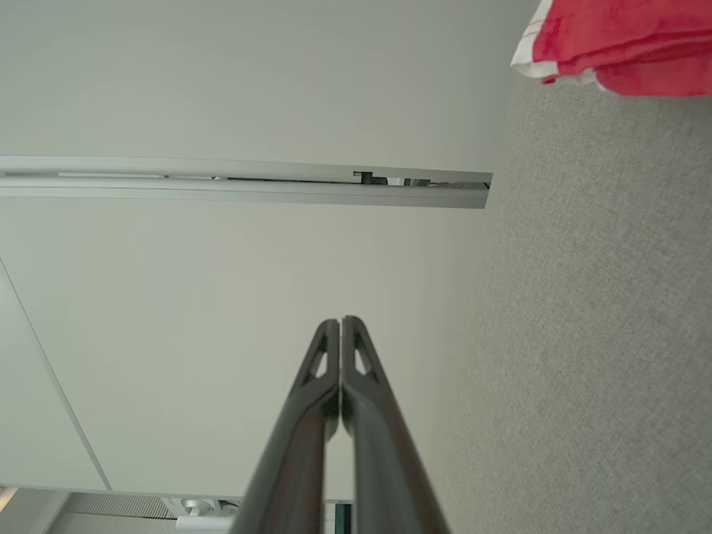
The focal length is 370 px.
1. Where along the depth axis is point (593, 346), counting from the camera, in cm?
20.2 centimeters
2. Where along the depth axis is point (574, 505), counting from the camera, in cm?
19.9 centimeters
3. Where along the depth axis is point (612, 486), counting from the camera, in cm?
17.6 centimeters
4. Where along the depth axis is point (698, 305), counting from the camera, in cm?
14.9 centimeters
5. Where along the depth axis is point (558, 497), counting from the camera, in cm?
21.4 centimeters
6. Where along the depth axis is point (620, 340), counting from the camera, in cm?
18.5 centimeters
